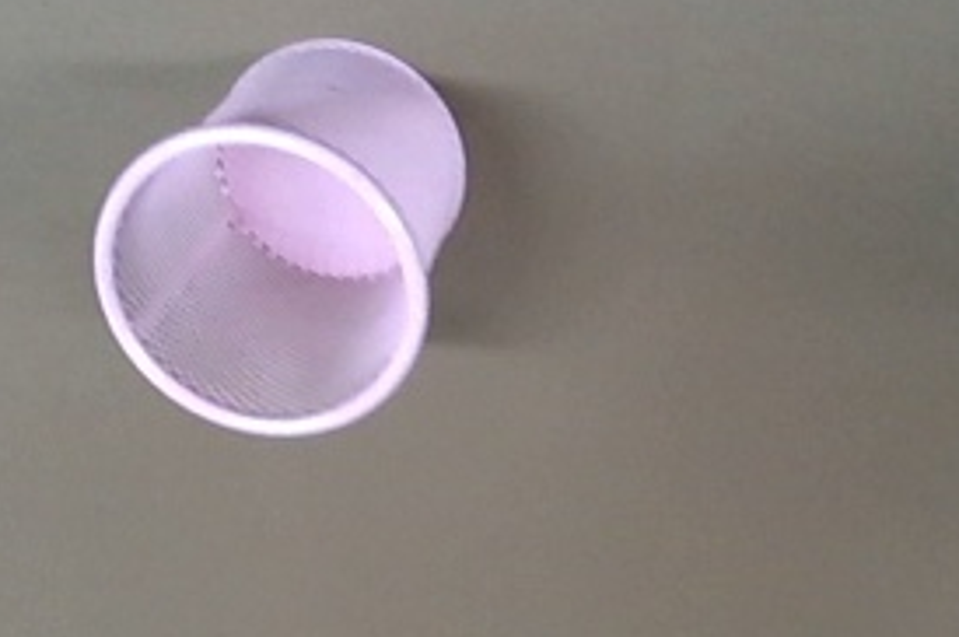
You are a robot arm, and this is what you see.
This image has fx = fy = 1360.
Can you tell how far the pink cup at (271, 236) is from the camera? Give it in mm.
453 mm
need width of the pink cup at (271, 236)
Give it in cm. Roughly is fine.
8 cm
